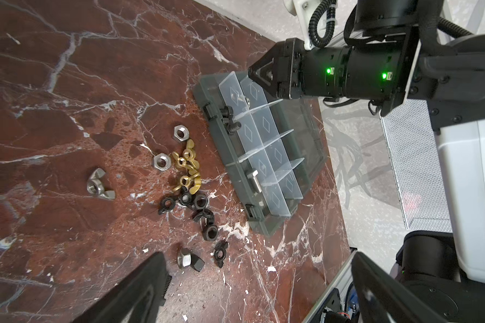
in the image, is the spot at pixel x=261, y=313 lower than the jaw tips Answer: yes
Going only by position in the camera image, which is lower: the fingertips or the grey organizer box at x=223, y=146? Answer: the fingertips
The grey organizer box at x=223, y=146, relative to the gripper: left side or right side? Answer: left
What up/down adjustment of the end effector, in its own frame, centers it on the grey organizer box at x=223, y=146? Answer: 4.4 cm down
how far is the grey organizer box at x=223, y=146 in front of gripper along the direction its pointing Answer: 24.8 cm
